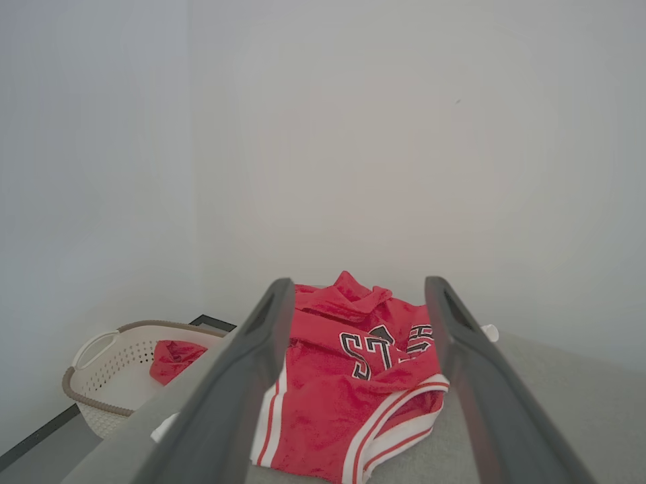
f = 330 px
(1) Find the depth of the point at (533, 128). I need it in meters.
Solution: 0.547
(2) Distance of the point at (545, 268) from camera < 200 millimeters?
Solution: No
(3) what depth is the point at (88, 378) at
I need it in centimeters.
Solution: 70.5
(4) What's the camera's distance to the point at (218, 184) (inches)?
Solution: 34.3
